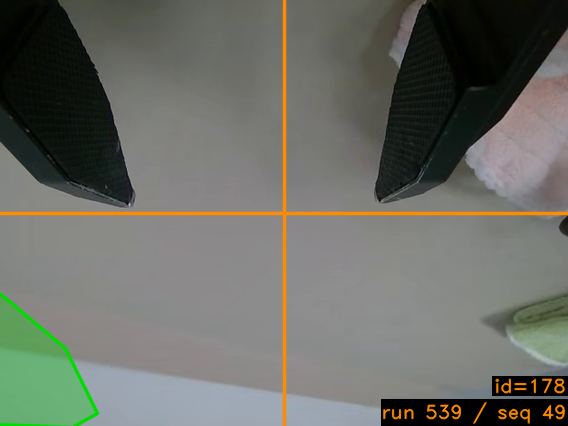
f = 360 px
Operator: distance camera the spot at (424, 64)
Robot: 3 inches
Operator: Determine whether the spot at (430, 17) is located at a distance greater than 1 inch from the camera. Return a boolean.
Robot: true
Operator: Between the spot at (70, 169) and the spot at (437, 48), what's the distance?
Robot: 3 inches
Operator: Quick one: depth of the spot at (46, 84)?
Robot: 3 inches
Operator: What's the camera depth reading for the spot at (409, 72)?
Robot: 3 inches
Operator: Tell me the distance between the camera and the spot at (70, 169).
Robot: 3 inches
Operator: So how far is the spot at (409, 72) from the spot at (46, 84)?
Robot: 3 inches
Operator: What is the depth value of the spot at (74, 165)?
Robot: 3 inches
